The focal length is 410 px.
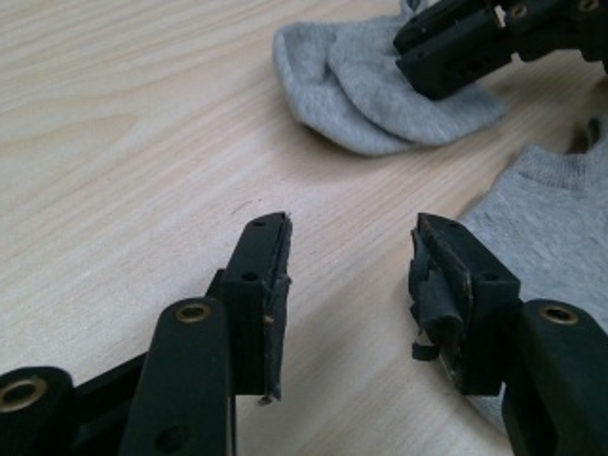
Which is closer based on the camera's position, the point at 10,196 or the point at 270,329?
the point at 270,329

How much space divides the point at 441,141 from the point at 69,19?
175mm

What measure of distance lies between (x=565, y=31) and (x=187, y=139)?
146 millimetres

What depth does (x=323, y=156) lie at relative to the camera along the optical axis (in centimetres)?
16.5

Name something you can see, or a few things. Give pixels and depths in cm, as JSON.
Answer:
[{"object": "bunched sock", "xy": [361, 86], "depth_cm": 16.7}]

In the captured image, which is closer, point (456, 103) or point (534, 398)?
point (534, 398)

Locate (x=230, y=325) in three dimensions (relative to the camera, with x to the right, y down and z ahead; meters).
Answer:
(-0.013, 0.017, 0.072)

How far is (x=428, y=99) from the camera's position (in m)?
0.175

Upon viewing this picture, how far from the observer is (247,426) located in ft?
0.376

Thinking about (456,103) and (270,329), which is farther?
(456,103)

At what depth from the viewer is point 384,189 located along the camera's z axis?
0.160 meters

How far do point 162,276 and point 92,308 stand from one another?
0.022 meters

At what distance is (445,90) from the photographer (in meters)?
0.173

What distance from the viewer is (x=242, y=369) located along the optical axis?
0.239 feet

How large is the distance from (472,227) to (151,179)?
119 mm

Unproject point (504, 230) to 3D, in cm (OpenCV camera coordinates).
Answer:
(7.6, 0.1, 15.4)

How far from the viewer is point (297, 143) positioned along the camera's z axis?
0.167 meters

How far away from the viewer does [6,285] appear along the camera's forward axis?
0.127 meters
